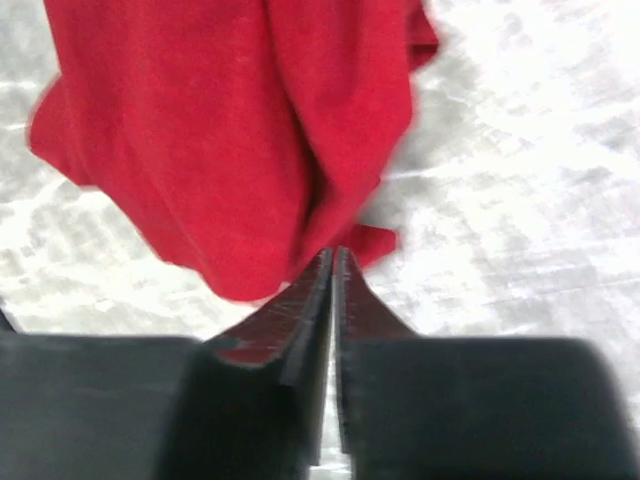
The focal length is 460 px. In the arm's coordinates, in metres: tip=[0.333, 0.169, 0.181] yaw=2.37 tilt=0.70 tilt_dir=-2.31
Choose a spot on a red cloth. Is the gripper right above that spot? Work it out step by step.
Red cloth: pixel (230, 96)
Where the gripper would land: (347, 212)
Error right in the picture: about -0.050 m
Error up in the picture: about 0.056 m
Picture right, in the arm's axes = (cos(yaw), sin(yaw)) = (cos(2.37), sin(2.37)) = (-0.717, 0.697)
Picture up, in the arm's axes = (-sin(yaw), cos(yaw)) = (-0.697, -0.717)
Move = error right * picture right + error up * picture up = -0.050 * (-0.717, 0.697) + 0.056 * (-0.697, -0.717) = (-0.003, -0.075) m
Goal = tip + move = (0.333, 0.169) + (-0.003, -0.075) = (0.330, 0.094) m
Distance to move = sqrt((-0.003)^2 + (-0.075)^2) = 0.075 m
Lined up (within 0.02 m)? 0.075 >= 0.02, so no
